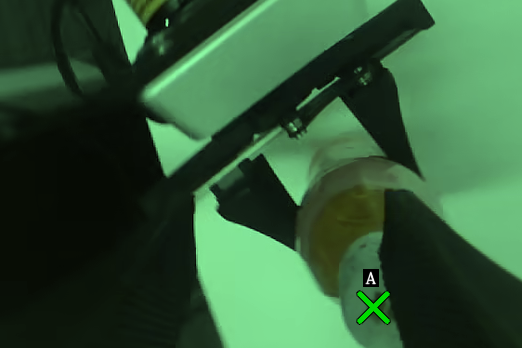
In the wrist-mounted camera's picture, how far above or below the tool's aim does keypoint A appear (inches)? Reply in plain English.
Estimate: 0.8 in down.
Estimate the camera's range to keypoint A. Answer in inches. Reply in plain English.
I'd estimate 4.7 in.
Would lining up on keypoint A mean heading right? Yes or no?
Yes.
